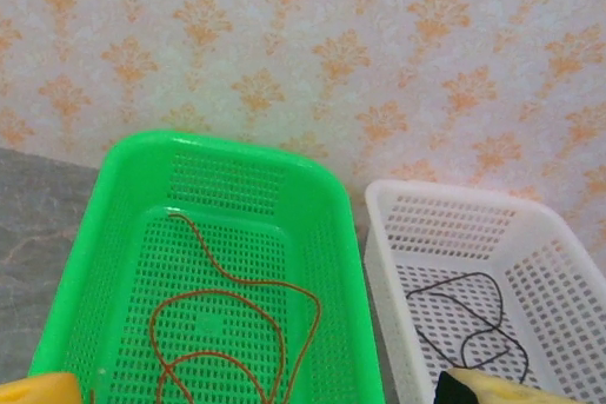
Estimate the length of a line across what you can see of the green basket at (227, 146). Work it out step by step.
Actual size: about 26.8 cm
Opposite edges: (48, 318), (371, 318)
Apparent size = 371 - 48 = 323 px
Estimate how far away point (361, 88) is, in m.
0.49
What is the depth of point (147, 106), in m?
0.53
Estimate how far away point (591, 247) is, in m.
0.63
